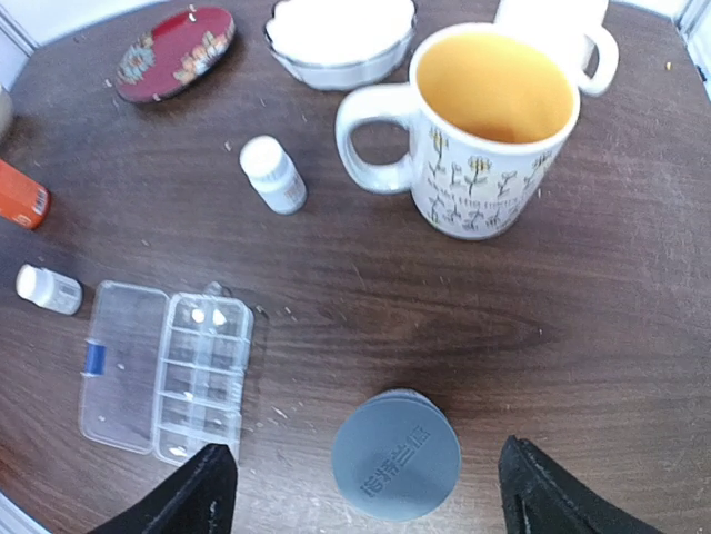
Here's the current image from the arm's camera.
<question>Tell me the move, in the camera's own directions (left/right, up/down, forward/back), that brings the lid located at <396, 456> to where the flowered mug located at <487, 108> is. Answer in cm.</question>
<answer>Right 6.8 cm, up 17.5 cm, forward 8.9 cm</answer>
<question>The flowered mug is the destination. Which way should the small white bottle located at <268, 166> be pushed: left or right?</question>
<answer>Right</answer>
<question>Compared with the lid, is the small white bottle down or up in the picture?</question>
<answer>Up</answer>
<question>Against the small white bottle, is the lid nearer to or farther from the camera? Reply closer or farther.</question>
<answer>Closer</answer>
